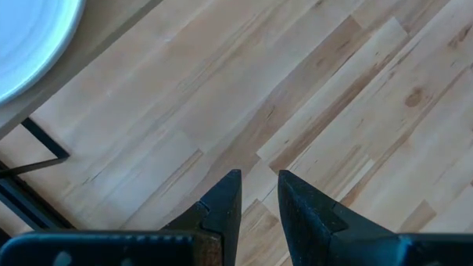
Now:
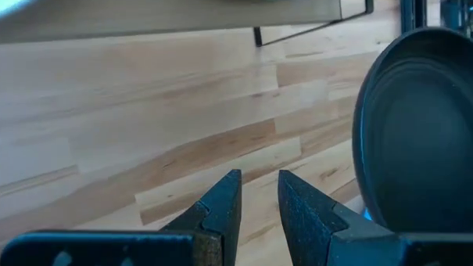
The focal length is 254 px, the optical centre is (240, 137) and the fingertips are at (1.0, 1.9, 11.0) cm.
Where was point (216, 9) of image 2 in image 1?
out of view
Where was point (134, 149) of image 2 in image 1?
[235, 114]
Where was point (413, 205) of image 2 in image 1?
out of view
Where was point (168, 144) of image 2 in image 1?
[261, 94]
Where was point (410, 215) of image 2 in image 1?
out of view
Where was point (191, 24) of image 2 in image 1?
out of view
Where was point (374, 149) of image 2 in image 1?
out of view
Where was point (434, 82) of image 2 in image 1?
out of view
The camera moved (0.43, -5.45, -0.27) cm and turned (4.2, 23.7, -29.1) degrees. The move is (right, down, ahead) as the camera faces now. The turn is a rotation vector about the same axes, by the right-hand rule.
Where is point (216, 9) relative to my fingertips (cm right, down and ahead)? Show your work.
Match in image 1: out of view, so can't triangulate
Depth ~ 18.7 cm
Right of the camera = (x - centre x) * depth / focal length = (216 - 240) * 18.7 / 254 = -1.8 cm
Down from the camera = (y - centre y) * depth / focal length = (9 - 137) * 18.7 / 254 = -9.4 cm
From the fingertips = (right, down, depth) - fingertips = (-1.8, -9.4, 18.7) - (1.0, 1.9, 11.0) = (-2.8, -11.3, 7.7) cm
Would the fingertips close on that exact spot? no
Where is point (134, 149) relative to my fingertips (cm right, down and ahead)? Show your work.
Match in image 1: (235, 114)
Lens distortion: small
With the camera's turn undone = (235, 114) rotated by (-4.2, -23.7, 29.1) degrees = (136, 103)
Disparity in y = 103 - 149 = -46 px
Pixels from centre = 103 - 137 = -34 px
Depth = (focal length * move down - pixels from centre * move ahead) / disparity = (254 * (-5.45) - (-34) * (-0.27)) / (-46) = (-1384.3 - 9.18) / (-46) = -1393.48 / (-46) = 30.3 cm
Right of the camera = (x - centre x) * depth / focal length = (134 - 240) * 30.3 / 254 = -12.6 cm
Down from the camera = (y - centre y) * depth / focal length = (149 - 137) * 30.3 / 254 = 1.4 cm
From the fingertips = (right, down, depth) - fingertips = (-12.6, 1.4, 30.3) - (1.0, 1.9, 11.0) = (-13.6, -0.5, 19.3) cm
Would the fingertips close on that exact spot? no
